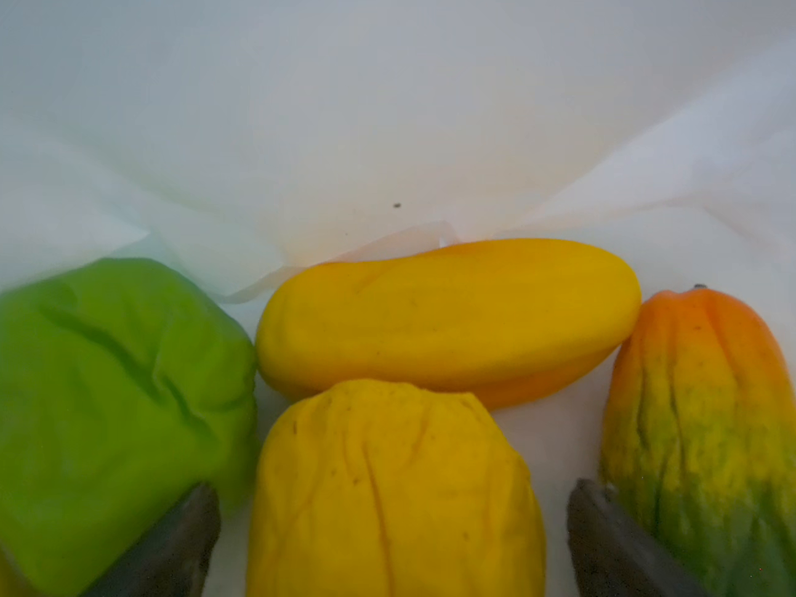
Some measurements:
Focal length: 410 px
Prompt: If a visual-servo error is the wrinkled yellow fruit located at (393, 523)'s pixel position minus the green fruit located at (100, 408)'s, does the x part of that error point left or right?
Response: right

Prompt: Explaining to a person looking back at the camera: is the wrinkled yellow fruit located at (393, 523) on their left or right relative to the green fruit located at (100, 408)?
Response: left

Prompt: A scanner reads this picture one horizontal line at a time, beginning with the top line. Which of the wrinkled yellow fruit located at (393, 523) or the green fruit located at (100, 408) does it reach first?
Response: the green fruit

